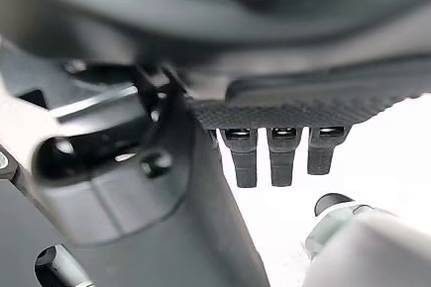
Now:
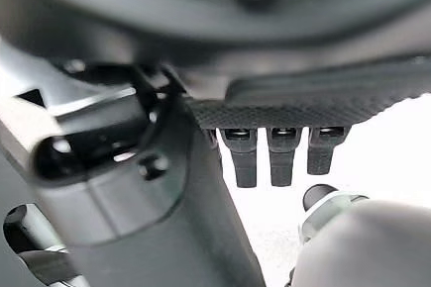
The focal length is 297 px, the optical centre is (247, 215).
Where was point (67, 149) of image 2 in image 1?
on the gripper
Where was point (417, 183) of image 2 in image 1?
[428, 180]
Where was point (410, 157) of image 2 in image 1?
[417, 155]
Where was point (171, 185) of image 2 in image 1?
moved
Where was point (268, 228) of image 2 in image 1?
[284, 242]
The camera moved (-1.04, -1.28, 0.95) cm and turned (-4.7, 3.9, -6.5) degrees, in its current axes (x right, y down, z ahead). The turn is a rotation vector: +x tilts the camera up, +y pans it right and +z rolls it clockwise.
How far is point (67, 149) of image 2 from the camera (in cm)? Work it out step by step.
Same point in image 1: it moves with the camera, so can't triangulate
Estimated depth ≈ 5.9 cm
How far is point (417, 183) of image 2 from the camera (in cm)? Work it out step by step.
Same point in image 1: (428, 180)
Lens distortion: small
With the camera's turn undone = (428, 180) rotated by (4.7, -3.9, 6.5) degrees = (407, 176)
Parallax in x = 407 - 417 = -10 px
Pixels from centre = 407 - 247 = 160 px
Depth = (focal length · move right - pixels from centre · move ahead) / parallax = (297 · (-1.04) - 160 · 0.95) / (-10) = (-308.88 - 152) / (-10) = -460.88 / (-10) = 46.1 cm
